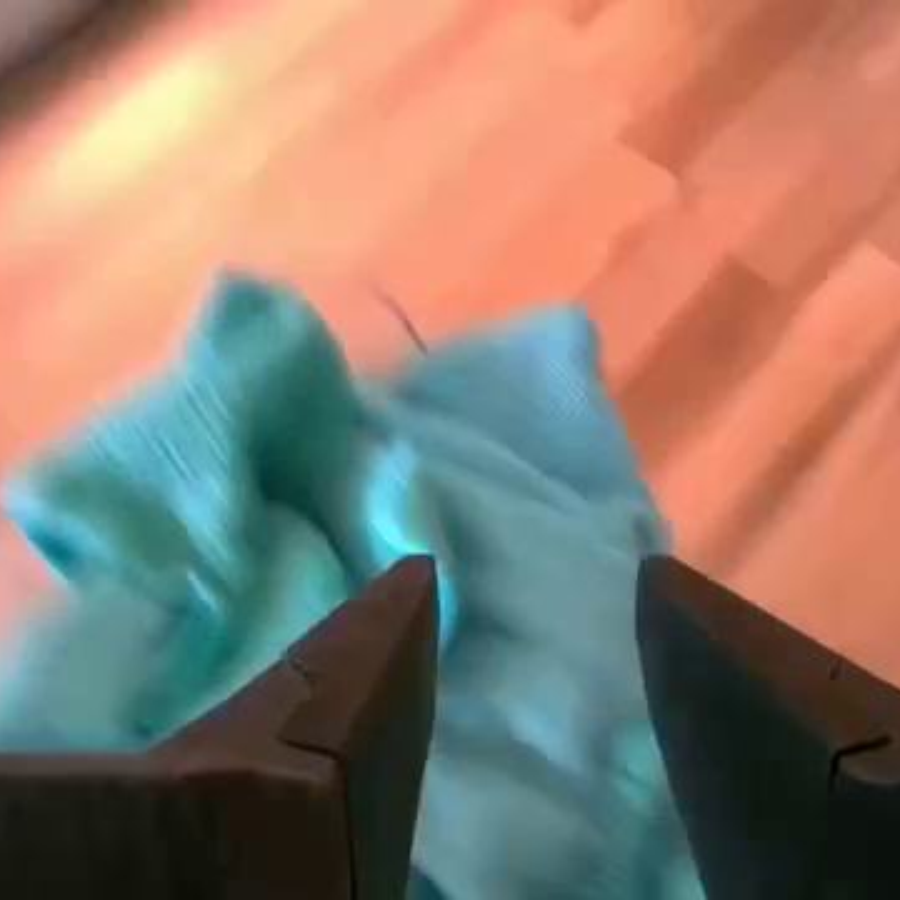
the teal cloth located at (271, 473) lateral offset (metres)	0.065 left
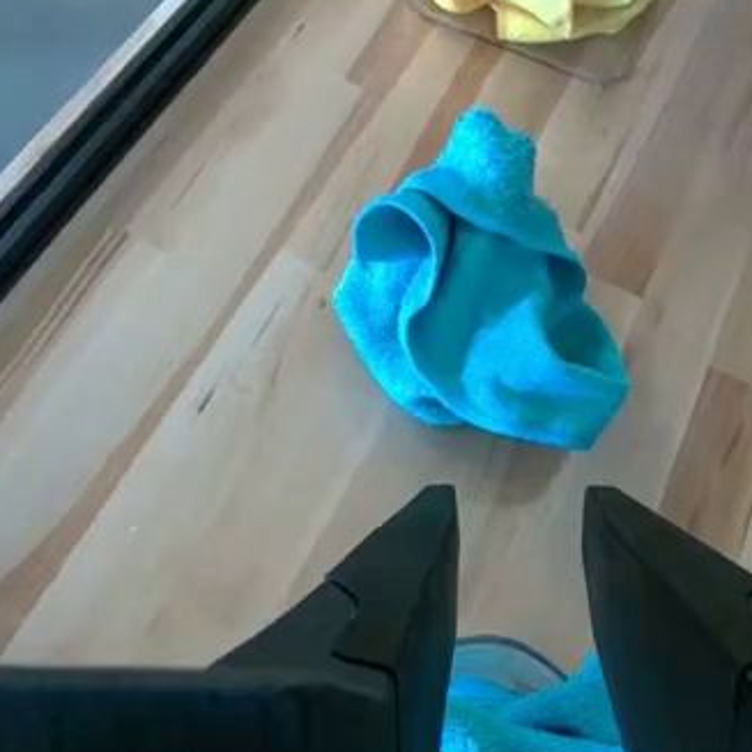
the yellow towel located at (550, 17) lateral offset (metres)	0.039 right
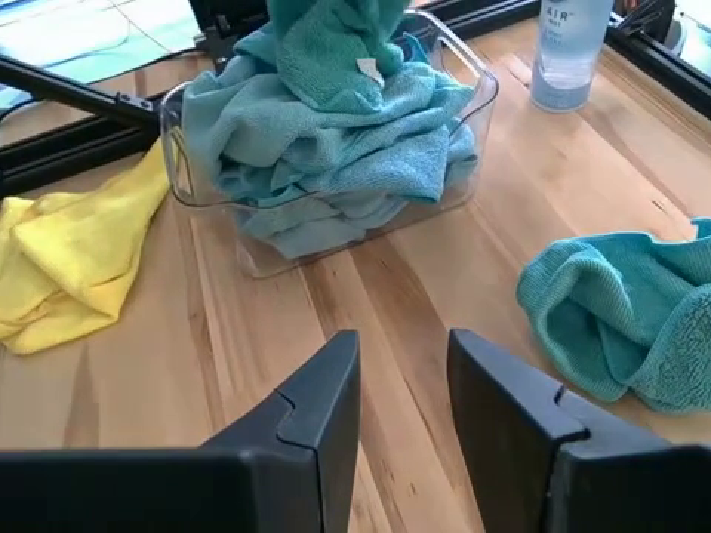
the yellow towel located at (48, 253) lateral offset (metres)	0.295 left
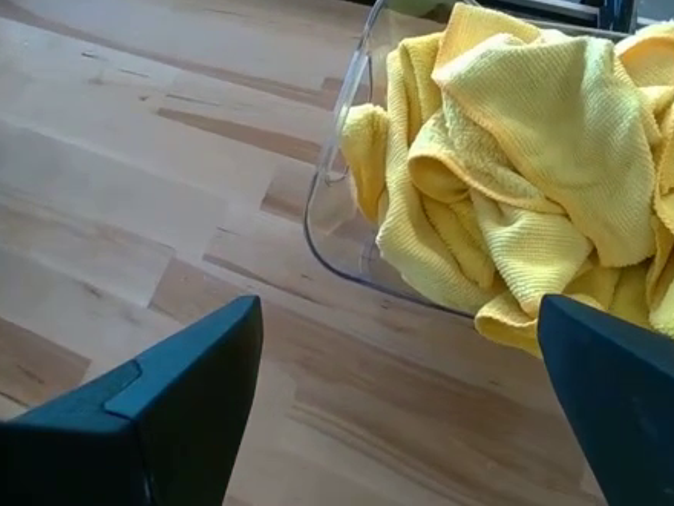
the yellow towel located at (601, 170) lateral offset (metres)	0.093 right
